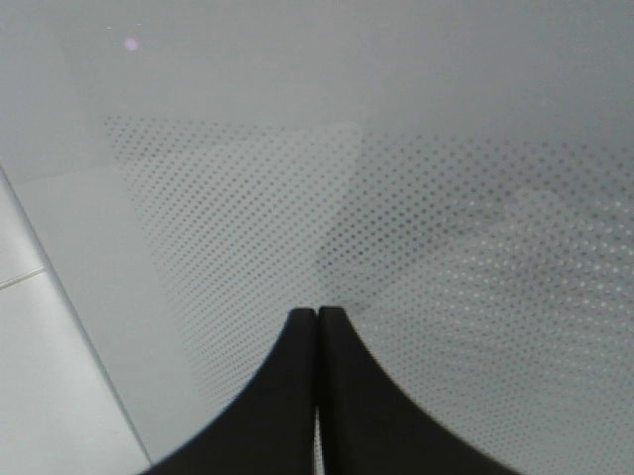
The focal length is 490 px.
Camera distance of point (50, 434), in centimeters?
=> It's 25.0 cm away.
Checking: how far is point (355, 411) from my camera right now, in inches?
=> About 2.9 in from the camera.
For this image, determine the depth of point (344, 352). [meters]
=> Estimated at 0.094 m.
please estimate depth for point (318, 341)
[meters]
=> I'd say 0.100 m.
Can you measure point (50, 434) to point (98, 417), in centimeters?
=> They're about 2.4 cm apart.
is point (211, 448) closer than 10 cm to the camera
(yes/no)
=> yes
